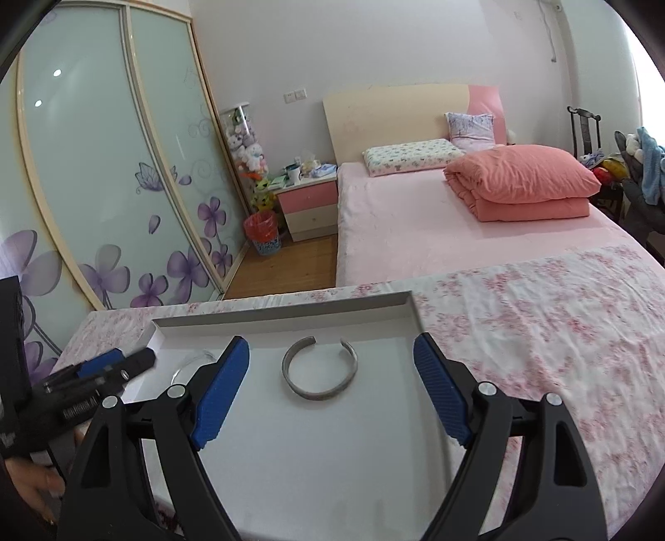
<question>Is point (360, 64) or is point (385, 332) the farther one from the camera?
(A) point (385, 332) (B) point (360, 64)</question>
<answer>(B)</answer>
<question>Give the depth of point (395, 154) relative to the camera.
(A) 431.6 cm (B) 721.3 cm (C) 154.5 cm (D) 258.2 cm</question>
<answer>(C)</answer>
<question>How far does the camera sit from point (422, 447)?
(A) 28.5 cm (B) 14.2 cm</question>
<answer>(B)</answer>
<question>Check: point (291, 355) nearer than 10 cm to camera?
(A) Yes (B) No</question>
<answer>(B)</answer>
